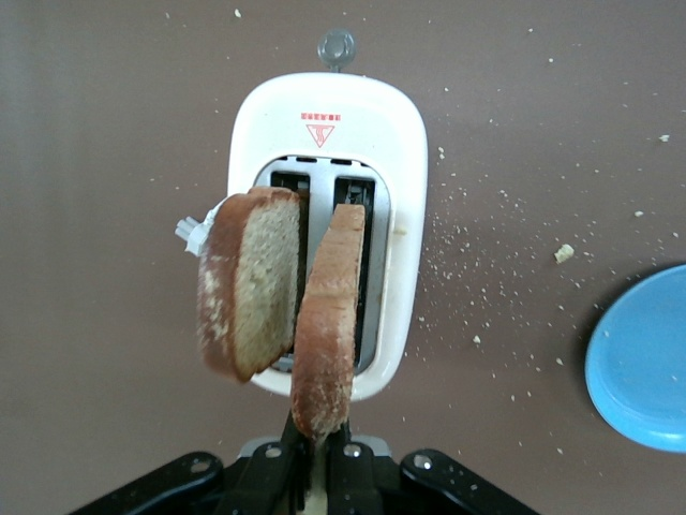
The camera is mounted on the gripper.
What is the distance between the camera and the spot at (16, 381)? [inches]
20.9 inches.
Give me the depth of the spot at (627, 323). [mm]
408 millimeters.
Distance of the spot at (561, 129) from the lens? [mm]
382 millimeters.
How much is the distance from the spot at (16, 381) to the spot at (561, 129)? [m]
0.698 meters.
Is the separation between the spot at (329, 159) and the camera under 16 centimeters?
No.
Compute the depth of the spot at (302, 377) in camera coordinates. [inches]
4.8 inches.
